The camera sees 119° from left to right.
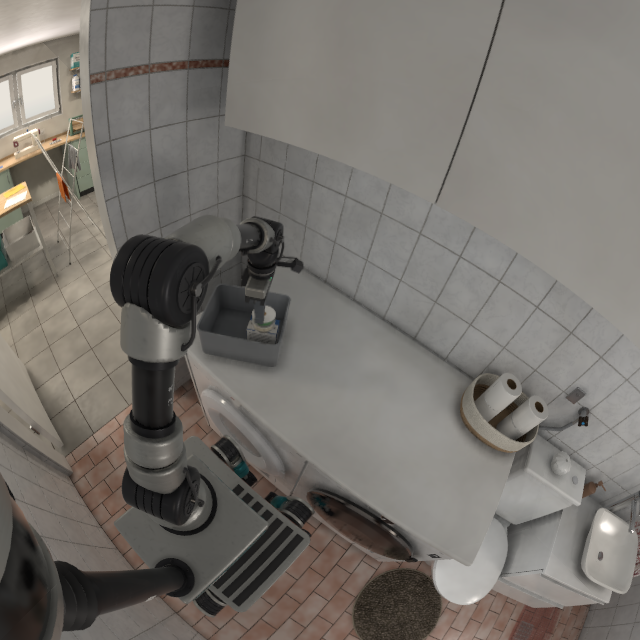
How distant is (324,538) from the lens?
1.315 m

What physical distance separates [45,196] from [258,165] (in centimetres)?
438.8

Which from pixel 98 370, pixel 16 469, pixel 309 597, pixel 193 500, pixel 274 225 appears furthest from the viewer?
pixel 98 370

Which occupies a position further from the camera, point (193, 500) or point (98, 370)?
point (98, 370)

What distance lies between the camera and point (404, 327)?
1.172 meters

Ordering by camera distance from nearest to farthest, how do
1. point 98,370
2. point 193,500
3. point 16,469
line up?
1. point 193,500
2. point 16,469
3. point 98,370

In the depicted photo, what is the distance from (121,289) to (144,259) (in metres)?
0.045

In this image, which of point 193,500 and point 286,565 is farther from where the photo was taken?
point 286,565

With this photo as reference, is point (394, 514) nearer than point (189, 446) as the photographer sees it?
Yes

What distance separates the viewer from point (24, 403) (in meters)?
1.055

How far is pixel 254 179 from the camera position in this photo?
4.066ft

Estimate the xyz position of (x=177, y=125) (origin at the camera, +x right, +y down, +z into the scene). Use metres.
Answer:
(-0.498, -0.680, 0.849)

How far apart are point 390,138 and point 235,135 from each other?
2.883 feet

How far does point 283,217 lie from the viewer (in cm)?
126.0

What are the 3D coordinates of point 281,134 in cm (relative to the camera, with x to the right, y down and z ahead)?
(-8.8, -42.4, 61.5)

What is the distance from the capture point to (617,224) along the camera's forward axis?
303 millimetres

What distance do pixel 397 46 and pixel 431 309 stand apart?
850 mm

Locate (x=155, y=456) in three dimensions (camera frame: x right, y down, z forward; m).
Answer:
(-0.222, 0.184, 0.347)

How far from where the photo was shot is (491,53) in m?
0.290

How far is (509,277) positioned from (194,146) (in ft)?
3.862

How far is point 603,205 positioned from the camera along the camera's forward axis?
30.7cm

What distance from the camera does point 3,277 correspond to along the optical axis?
2010 mm

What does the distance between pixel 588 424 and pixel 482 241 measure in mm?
823
